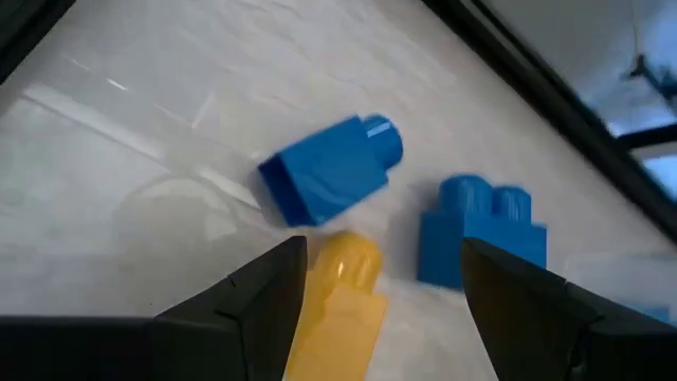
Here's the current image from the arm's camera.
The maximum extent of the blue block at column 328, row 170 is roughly 6.2 centimeters.
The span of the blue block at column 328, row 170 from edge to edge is 3.0 centimeters.
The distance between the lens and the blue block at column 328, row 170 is 13.1 centimeters.
